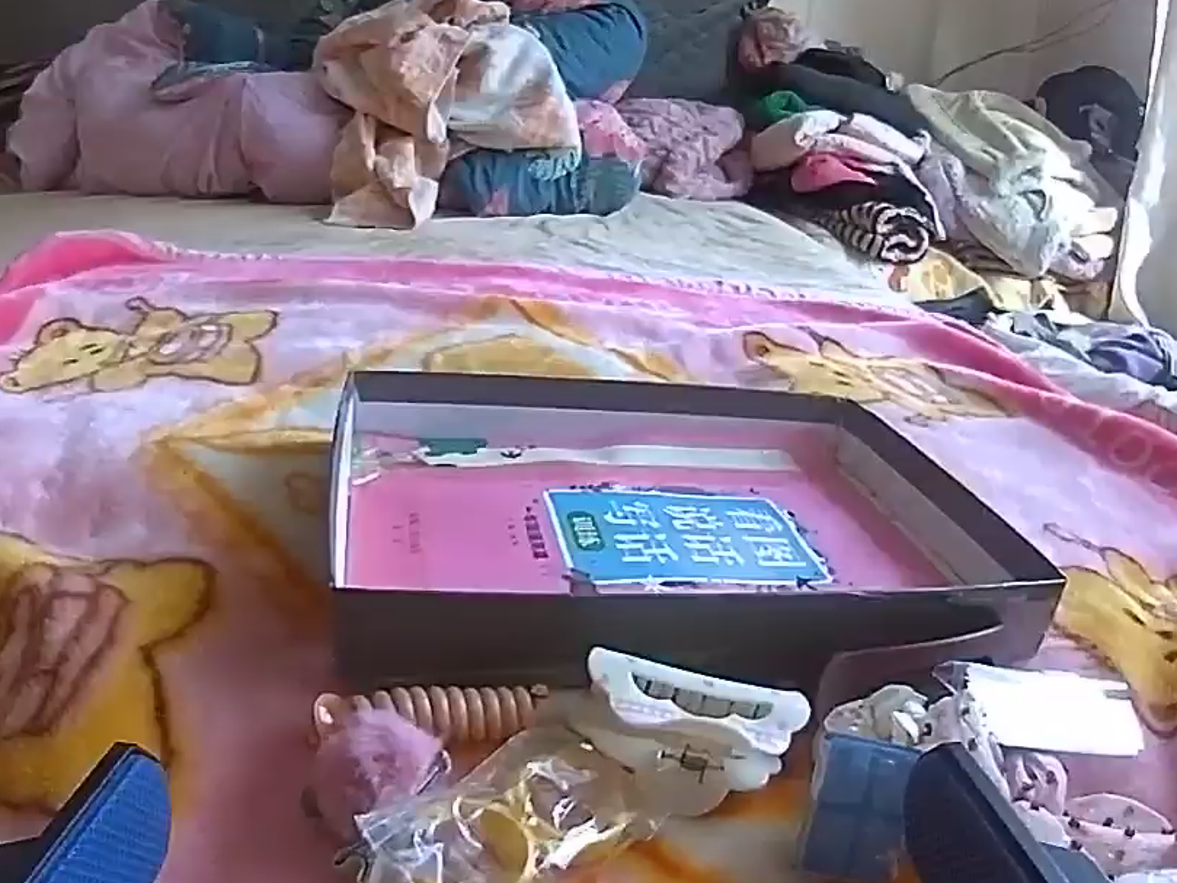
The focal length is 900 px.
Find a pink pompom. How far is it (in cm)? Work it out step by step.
Location: (374, 755)
Edges: (339, 723), (395, 801)
Size in pixels = √((395 − 339)² + (801 − 723)²) = 96 px
True size ≈ 2.6 cm
Distance from the camera = focal length × true size / size in pixels = 900 × 2.6 / 96 = 24.4 cm
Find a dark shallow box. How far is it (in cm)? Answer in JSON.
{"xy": [892, 538], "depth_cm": 43.7}
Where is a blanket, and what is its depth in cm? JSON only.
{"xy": [431, 73], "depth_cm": 121.9}
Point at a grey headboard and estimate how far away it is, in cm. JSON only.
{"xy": [10, 0], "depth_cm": 172.5}
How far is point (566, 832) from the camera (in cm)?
24.0
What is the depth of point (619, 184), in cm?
137.2
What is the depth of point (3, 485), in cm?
39.9
